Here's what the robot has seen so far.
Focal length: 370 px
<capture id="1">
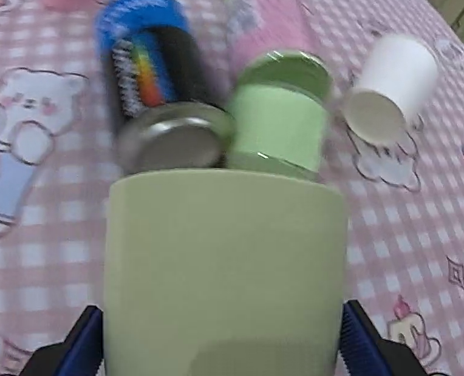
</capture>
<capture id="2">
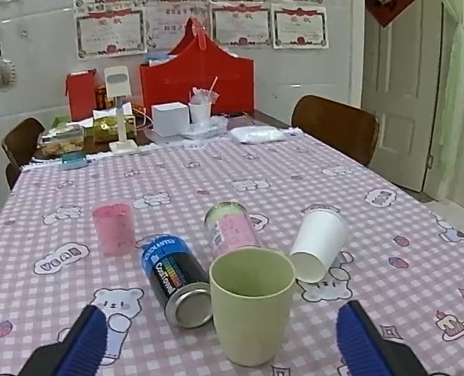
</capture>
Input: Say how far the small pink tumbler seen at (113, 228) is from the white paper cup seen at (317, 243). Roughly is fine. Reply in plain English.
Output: Just about 29 cm.
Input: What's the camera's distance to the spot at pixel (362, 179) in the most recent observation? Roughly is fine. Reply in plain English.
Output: 81 cm or so.
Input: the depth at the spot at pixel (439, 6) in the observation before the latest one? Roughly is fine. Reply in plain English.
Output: Approximately 194 cm.
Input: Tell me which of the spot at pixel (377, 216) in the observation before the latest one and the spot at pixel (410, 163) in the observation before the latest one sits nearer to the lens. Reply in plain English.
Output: It looks like the spot at pixel (377, 216) in the observation before the latest one is nearer.
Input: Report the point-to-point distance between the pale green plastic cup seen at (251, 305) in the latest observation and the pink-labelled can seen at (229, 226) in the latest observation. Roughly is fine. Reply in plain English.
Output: Just about 19 cm.
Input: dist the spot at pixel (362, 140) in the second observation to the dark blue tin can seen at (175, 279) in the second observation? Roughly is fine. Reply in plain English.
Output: Looks like 85 cm.
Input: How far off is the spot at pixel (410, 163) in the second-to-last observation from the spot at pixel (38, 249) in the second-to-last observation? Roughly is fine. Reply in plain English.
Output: approx 29 cm
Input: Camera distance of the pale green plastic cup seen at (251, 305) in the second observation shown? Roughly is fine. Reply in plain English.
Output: That's 31 cm.
